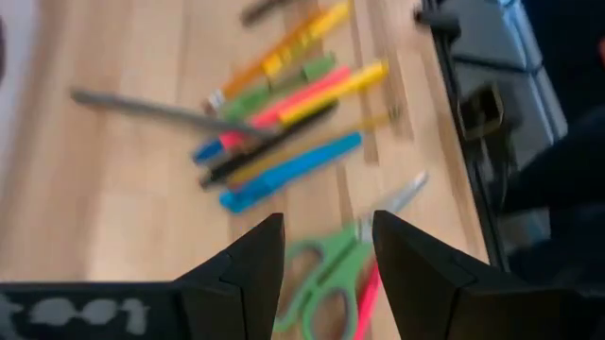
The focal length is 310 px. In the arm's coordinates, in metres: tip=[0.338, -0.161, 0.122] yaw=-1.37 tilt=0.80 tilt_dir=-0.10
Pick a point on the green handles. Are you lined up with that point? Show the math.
Green handles: pixel (326, 274)
Spot straight below the gripper: (267, 265)
Gap right in the picture ≈ 0.045 m
Gap up in the picture ≈ -0.006 m
Picture right, in the arm's axes = (cos(yaw), sin(yaw)) = (cos(-1.37), sin(-1.37)) = (0.199, -0.980)
Picture up, in the arm's axes = (-sin(yaw), cos(yaw)) = (0.980, 0.199)
Move = gap right × picture right + gap up × picture up = 0.045 × (0.199, -0.980) + (-0.006) × (0.980, 0.199) = (0.003, -0.045) m
Target = tip + move = (0.338, -0.161) + (0.003, -0.045) = (0.341, -0.206) m
Distance to move = √(0.003² + (-0.045)²) = 0.045 m
Lined up (within 0.02 m)? 0.045 ≥ 0.02, so no
